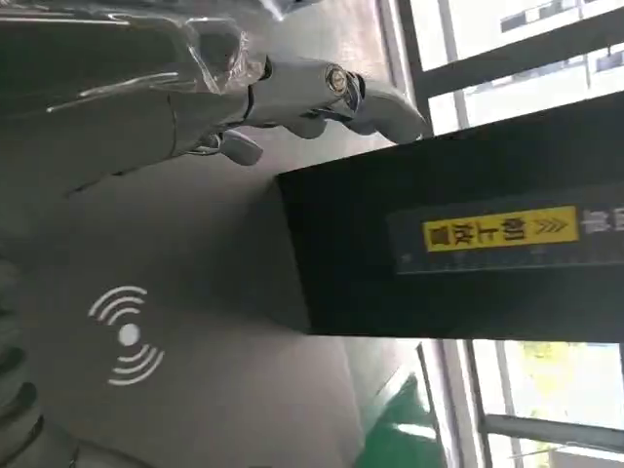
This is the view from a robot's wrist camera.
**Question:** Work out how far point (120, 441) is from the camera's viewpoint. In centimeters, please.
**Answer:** 22.1 cm

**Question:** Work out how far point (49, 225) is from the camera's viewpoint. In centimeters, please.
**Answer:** 20.2 cm

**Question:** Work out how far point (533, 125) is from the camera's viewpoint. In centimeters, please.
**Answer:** 24.7 cm

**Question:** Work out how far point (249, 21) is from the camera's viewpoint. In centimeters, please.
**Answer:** 38.4 cm

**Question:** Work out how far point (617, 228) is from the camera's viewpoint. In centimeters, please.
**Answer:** 23.3 cm

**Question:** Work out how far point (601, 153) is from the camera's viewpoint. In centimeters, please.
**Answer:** 23.1 cm

